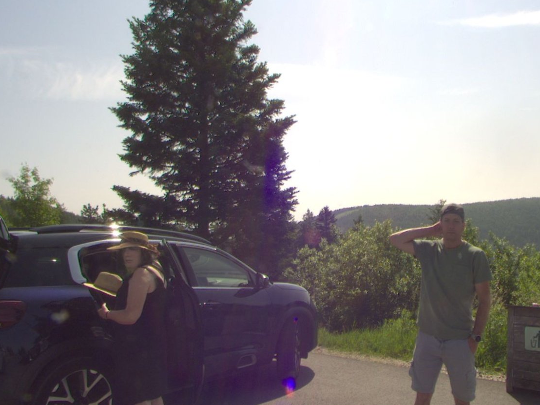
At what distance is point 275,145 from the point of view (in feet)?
48.9

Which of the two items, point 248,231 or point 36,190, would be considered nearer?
point 248,231

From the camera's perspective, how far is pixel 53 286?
3.51 m

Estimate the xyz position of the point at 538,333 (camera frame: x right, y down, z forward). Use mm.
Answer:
(2925, 1359, 4946)

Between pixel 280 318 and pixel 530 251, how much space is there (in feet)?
57.5

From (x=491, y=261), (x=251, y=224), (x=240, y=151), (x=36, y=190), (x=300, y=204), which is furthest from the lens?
(x=36, y=190)

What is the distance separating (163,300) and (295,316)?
292 centimetres

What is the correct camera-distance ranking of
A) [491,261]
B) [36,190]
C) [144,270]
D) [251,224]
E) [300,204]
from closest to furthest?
[491,261] → [144,270] → [251,224] → [300,204] → [36,190]

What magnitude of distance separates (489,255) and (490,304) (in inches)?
12.3

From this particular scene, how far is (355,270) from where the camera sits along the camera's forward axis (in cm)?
2045

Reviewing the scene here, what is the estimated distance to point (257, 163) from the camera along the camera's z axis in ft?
46.6

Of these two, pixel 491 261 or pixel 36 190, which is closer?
pixel 491 261

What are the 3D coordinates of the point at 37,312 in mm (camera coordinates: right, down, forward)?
(-1599, 731, 3349)

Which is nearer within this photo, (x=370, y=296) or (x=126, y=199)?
(x=126, y=199)

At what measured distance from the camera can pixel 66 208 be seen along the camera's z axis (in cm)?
1877

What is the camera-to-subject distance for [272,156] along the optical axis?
47.3 feet

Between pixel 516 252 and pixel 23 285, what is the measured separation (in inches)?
779

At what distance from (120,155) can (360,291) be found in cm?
1038

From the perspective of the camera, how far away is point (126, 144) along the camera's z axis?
16441 mm

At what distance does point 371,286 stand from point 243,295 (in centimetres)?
1950

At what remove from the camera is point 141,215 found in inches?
554

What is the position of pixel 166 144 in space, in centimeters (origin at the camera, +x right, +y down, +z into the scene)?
(-291, -158, 1397)

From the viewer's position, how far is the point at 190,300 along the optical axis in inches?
137
